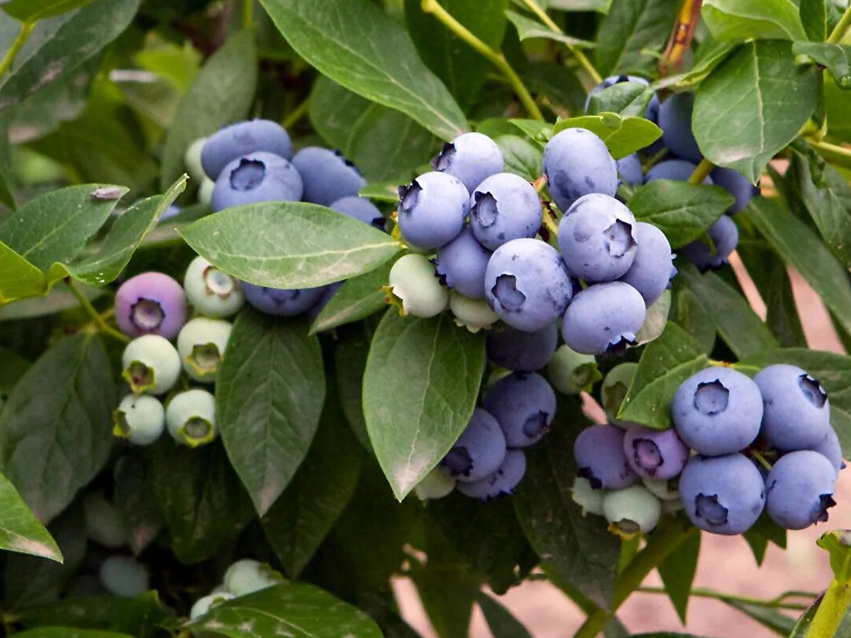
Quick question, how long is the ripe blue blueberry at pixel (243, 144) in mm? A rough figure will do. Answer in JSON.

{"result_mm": 17}

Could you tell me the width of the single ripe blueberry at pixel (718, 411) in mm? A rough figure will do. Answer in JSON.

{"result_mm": 15}

